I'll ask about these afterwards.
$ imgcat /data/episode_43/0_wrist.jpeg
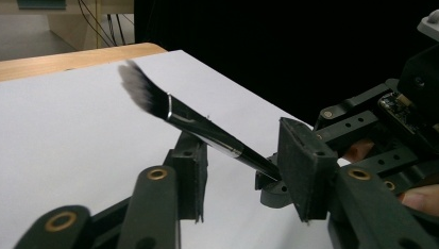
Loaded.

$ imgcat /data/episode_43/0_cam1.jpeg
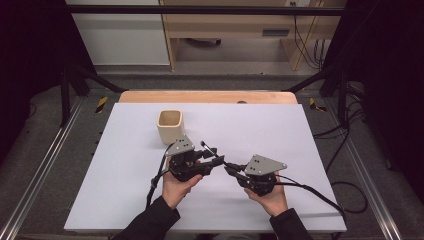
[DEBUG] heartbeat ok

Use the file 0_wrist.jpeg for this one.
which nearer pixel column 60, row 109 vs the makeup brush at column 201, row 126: the makeup brush at column 201, row 126
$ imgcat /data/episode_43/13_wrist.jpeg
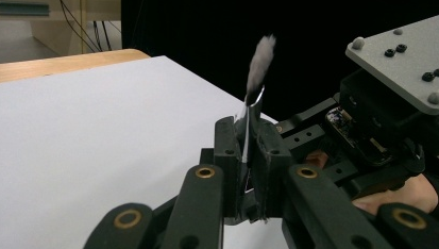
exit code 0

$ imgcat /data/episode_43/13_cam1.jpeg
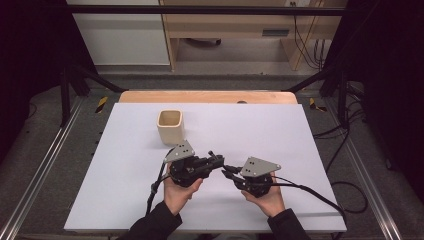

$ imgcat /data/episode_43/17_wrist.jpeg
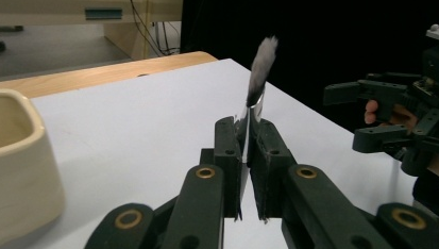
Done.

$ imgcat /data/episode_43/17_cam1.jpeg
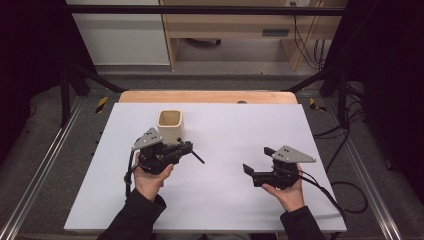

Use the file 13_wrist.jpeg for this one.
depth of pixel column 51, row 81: 37.0 centimetres
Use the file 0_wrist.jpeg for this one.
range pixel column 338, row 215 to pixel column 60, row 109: 34.9 centimetres
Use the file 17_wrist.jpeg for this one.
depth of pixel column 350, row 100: 28.6 centimetres
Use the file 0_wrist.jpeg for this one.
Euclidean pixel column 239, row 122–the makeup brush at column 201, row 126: 32.5 centimetres
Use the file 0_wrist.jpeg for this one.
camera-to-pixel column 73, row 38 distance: 162.6 centimetres
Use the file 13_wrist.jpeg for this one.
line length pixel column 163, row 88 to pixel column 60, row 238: 31.3 centimetres
